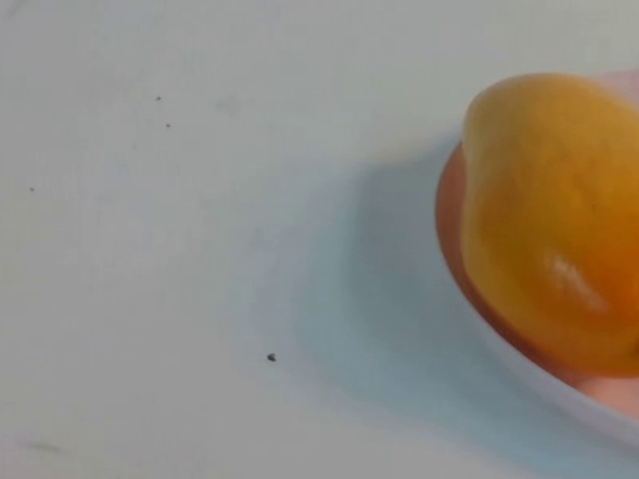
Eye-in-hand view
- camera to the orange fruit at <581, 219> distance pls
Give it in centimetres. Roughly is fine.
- around 24 cm
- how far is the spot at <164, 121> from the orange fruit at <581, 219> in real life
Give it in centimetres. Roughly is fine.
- around 20 cm
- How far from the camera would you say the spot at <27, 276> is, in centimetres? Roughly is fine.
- around 32 cm
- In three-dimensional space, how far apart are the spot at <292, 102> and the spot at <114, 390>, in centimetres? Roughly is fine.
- around 16 cm
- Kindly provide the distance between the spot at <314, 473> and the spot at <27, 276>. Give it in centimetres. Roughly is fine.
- around 13 cm
